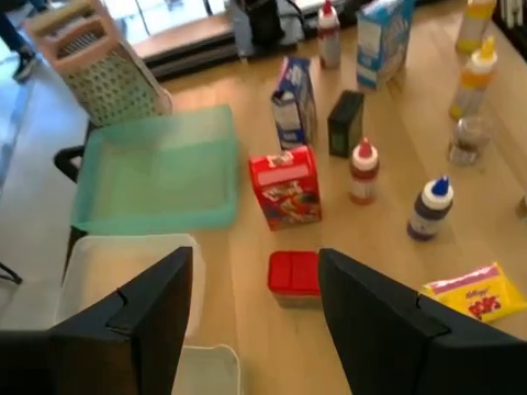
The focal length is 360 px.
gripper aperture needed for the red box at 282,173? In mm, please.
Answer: Roughly 70 mm
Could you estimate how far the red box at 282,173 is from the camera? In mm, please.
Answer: Roughly 397 mm
